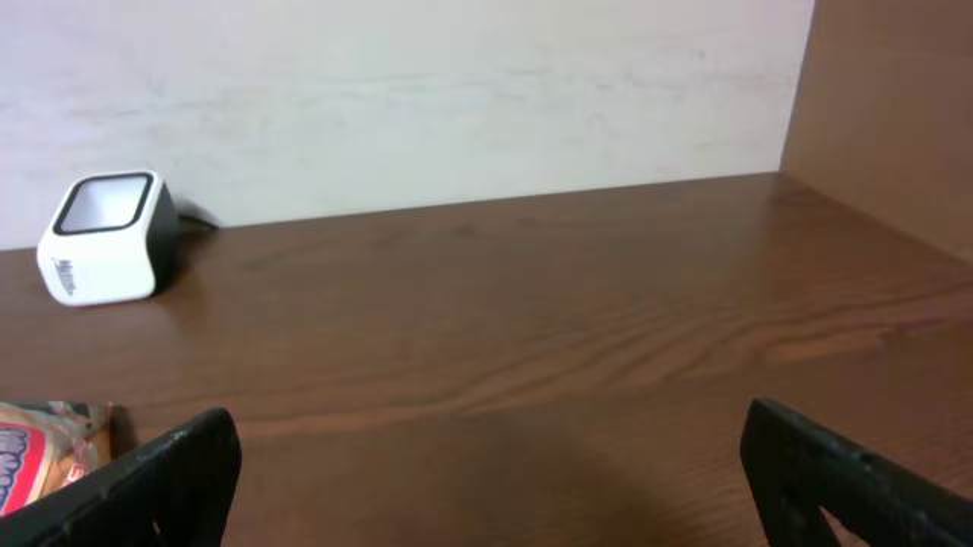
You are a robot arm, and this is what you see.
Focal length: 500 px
To get my fingers lined up with the snack bag seen at 55,439, which way and how far do I move sideways? (Unit: cm) No need to be exact. Tell me briefly. -> Close to 22 cm to the left.
Please estimate how far the snack bag seen at 55,439 lies ahead of the gripper tips along its pointing axis. (Unit: cm) No need to be exact. Tell me briefly. -> 12 cm ahead.
